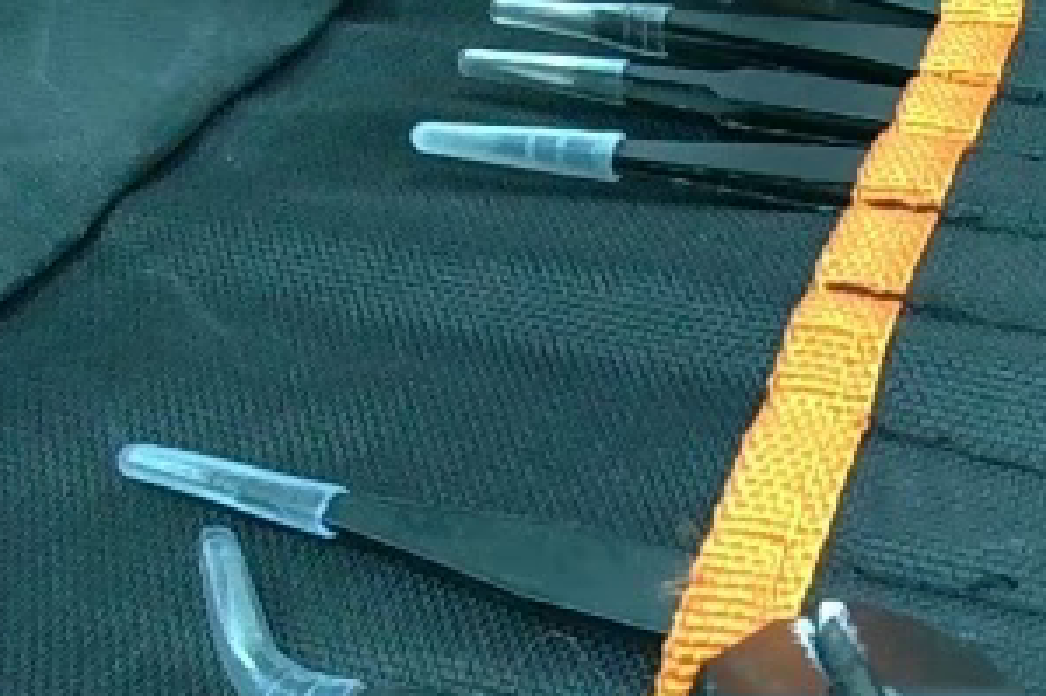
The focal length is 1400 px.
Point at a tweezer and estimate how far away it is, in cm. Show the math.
Position in the image: (753, 99)
Opposite edges: (460, 56), (889, 118)
Size in the image = sqrt((889 - 460)^2 + (118 - 56)^2) = 433 px
Real size ≈ 5.1 cm
Depth = focal length * real size / size in the image = 1400 * 5.1 / 433 = 16.5 cm
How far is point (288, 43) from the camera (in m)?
0.170
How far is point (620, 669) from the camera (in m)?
0.110
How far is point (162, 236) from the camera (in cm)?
15.0
